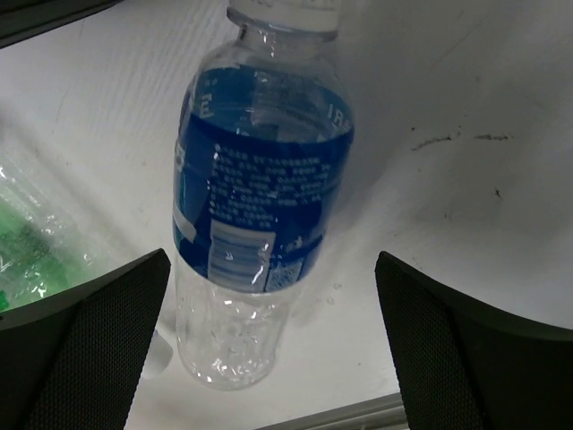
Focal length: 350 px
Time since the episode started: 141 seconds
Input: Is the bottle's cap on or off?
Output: The bottle's cap is on.
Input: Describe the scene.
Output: A clear plastic bottle with a blue label is in the middle of a pale surface with a few dark marks. Something clear and green is at the left edge, and two dark gripper fingers reach in from the lower corners.
Input: If you measured straight from the blue-label bottle at column 260, row 197 to the point at column 343, row 252 with a ruler, what would you get?
Output: approx. 10 cm
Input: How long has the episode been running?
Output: The episode has been running for 141 seconds.
Input: How far into the scene is the blue-label bottle at column 260, row 197, counting from the camera?
Output: approx. 11 cm
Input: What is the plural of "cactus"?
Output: Cacti or cactuses
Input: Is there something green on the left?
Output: Yes, there is.
